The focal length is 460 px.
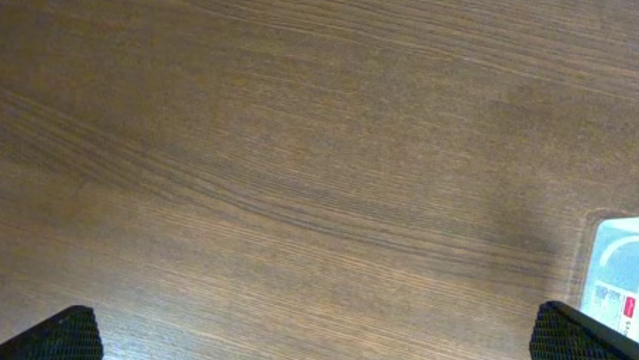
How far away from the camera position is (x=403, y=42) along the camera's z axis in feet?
1.257

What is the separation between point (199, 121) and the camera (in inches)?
15.70

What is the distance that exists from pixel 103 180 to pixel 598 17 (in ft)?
1.453

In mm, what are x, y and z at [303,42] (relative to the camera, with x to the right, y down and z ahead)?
(-14, -119, 393)

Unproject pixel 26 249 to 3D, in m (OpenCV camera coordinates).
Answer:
(-0.264, 0.062, 0.410)

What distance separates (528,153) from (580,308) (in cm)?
12.6

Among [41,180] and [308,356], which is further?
[41,180]

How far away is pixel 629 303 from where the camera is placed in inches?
10.73

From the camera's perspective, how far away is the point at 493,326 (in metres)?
0.362

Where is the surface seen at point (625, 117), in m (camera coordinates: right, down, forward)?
(0.244, -0.050, 0.360)

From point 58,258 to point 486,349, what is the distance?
1.219 feet

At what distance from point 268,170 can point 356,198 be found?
79mm

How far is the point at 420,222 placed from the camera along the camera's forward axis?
37.3cm

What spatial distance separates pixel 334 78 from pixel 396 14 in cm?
7.6

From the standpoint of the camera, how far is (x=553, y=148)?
1.196 feet

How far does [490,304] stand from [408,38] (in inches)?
8.93

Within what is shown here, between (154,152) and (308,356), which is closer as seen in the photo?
(308,356)

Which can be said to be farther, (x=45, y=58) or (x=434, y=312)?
(x=45, y=58)

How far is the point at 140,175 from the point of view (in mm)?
402

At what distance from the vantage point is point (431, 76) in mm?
379

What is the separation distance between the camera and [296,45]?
1.290 ft
